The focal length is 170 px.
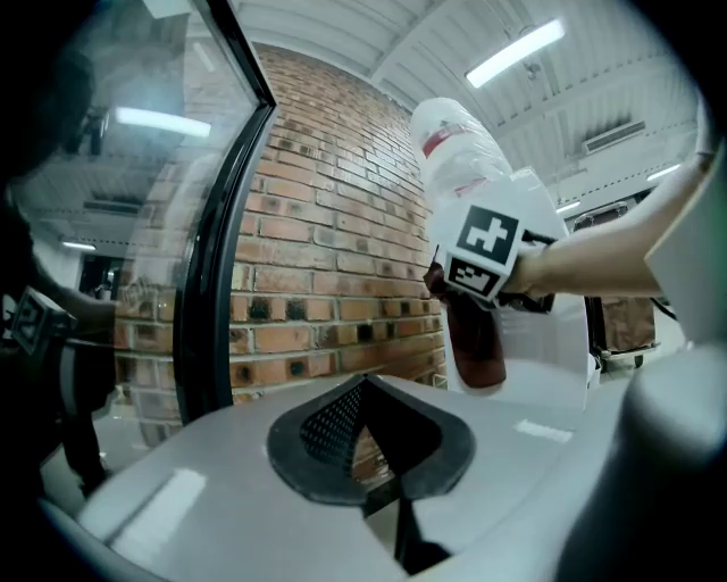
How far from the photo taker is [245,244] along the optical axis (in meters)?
0.31

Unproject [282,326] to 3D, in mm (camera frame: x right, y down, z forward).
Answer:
(-158, 72, 319)

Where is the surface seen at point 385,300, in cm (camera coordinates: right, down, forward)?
(6.6, 2.9, 47.9)

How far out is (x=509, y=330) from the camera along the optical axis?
0.807ft

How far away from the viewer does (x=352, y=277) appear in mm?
434

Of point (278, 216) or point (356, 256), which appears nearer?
point (278, 216)

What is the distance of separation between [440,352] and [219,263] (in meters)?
0.66

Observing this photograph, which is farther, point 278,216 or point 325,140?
point 325,140

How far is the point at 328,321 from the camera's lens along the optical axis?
37.6 centimetres

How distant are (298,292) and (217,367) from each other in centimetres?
23.3

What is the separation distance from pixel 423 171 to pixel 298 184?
37.4cm

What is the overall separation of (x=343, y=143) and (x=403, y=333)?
27.89 inches

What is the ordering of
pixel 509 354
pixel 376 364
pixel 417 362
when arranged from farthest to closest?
1. pixel 417 362
2. pixel 376 364
3. pixel 509 354

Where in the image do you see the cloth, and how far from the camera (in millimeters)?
(477, 342), 271 millimeters

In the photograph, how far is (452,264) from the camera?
17.2 centimetres

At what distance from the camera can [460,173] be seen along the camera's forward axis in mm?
339

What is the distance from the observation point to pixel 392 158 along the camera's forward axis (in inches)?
27.07

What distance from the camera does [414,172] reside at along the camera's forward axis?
0.77m
